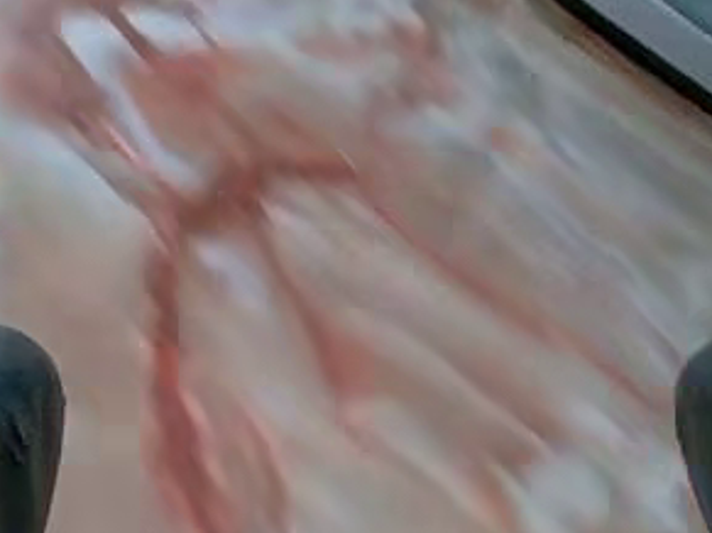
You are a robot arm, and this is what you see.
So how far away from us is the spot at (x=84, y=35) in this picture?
27.9 cm
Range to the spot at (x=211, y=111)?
28.6 cm
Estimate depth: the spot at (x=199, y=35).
31.9 cm
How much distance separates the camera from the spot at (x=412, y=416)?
23.0 cm
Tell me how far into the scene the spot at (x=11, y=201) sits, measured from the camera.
20.9 cm
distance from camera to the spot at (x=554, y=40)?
56.8 cm
